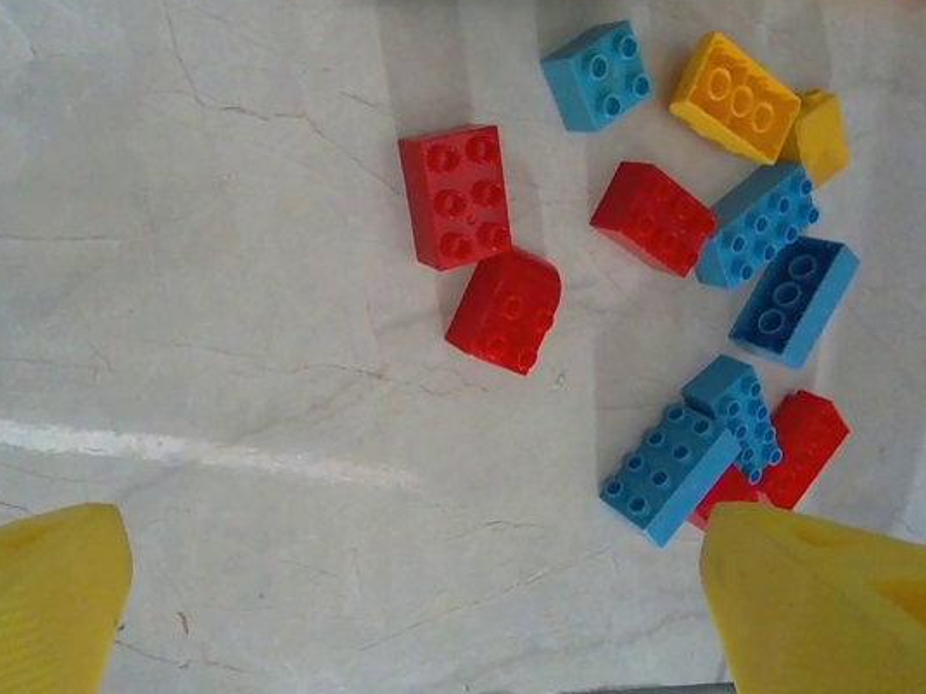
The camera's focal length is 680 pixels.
Estimate the small red lego at (645, 211)'s real width, not how big it looks in the image. Measure in centimeters. Answer in a sentence.
The small red lego at (645, 211) is approximately 3 cm in width.
Distance of the small red lego at (645, 211) from the lens? Measure in centimeters. Answer in a sentence.
The camera sees the small red lego at (645, 211) at a depth of 28 cm.
What is the longest dimension of the small red lego at (645, 211)? Measure in centimeters. Answer in a sentence.
End to end, the small red lego at (645, 211) spans about 5 cm.
